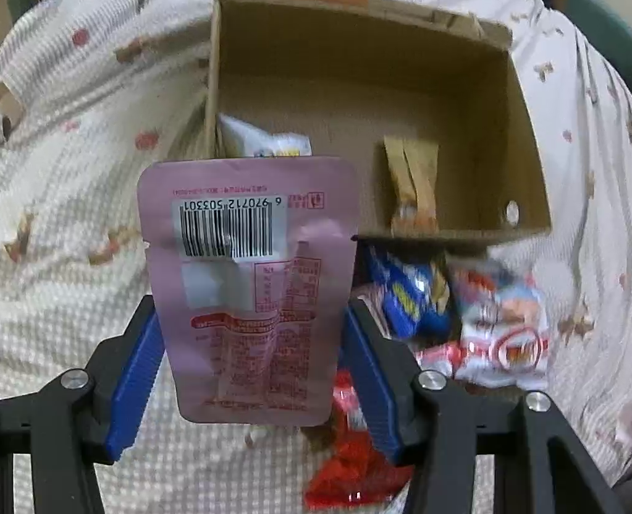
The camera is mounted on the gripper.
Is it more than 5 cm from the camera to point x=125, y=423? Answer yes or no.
yes
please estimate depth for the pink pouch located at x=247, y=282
That's 10.2 cm.
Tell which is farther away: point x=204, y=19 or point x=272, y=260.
Point x=204, y=19 is further.
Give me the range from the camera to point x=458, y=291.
It's roughly 27.6 cm from the lens.
